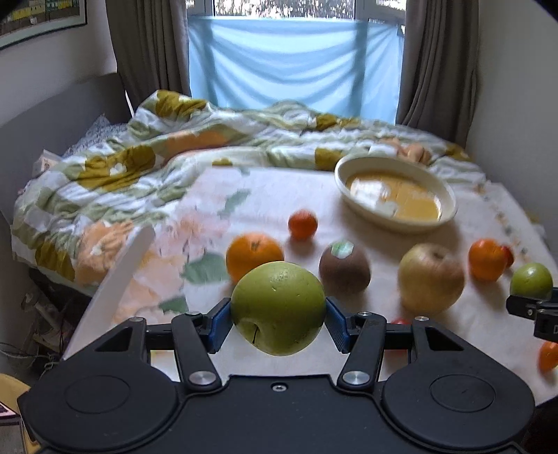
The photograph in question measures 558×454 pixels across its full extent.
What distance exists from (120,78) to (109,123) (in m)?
0.365

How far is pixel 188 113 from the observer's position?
938 mm

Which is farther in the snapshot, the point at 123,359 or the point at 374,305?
the point at 374,305

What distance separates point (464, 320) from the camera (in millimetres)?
221

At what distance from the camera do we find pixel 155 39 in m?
0.998

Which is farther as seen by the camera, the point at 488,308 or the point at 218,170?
the point at 218,170

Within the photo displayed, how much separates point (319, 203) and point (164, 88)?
4.658ft

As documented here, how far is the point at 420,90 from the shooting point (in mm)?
1099

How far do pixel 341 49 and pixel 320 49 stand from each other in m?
0.124

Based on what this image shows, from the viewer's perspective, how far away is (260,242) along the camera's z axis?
9.65 inches

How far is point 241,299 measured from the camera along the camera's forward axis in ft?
0.407

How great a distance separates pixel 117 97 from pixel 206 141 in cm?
93.2

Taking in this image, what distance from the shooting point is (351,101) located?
54.22 inches

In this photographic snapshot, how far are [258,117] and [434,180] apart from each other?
0.789m

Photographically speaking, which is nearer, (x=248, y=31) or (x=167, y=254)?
(x=167, y=254)

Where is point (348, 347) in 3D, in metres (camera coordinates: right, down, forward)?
(0.028, 0.043, 0.099)

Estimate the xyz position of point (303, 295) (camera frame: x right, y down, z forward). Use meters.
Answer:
(0.012, 0.025, 0.122)

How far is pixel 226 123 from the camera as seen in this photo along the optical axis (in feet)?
2.903

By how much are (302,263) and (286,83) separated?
1.447 m

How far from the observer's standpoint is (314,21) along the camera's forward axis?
41.77 inches

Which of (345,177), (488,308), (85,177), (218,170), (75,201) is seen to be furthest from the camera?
(85,177)

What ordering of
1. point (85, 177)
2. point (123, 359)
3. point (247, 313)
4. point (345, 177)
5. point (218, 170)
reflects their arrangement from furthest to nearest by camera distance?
point (85, 177) > point (218, 170) > point (345, 177) > point (247, 313) > point (123, 359)

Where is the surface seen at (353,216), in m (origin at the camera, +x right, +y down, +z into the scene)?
(0.102, -0.037, 0.347)
